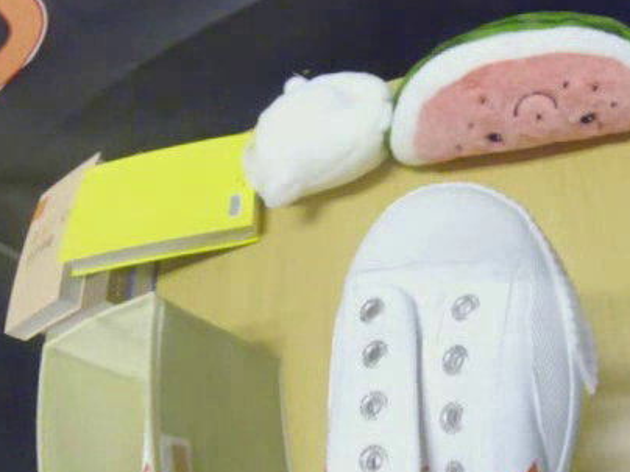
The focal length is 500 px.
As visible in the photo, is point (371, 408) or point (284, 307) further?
point (284, 307)

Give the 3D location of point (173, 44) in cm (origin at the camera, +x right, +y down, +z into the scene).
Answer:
(-22.6, -31.0, 62.9)

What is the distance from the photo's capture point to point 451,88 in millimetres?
434

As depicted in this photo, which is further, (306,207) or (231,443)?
(306,207)

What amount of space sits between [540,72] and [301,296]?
338 millimetres

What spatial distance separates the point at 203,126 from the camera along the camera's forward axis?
2.503 ft

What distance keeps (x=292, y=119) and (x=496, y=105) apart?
20.9 centimetres

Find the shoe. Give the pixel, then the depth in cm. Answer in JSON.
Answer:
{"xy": [454, 408], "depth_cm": 12.2}

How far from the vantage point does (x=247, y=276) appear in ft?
1.934

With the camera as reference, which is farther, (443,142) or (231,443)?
(443,142)

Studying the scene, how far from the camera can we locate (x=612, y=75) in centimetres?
36.6

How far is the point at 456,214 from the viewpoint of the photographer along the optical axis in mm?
160

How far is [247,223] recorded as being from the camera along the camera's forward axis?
1.908 ft

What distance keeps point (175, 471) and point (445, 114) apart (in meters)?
0.406

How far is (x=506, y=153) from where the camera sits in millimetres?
506

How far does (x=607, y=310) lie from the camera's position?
34.7 centimetres

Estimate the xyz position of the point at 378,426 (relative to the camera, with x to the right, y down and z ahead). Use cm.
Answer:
(1.5, 5.8, 12.7)

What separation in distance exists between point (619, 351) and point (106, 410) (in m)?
0.517
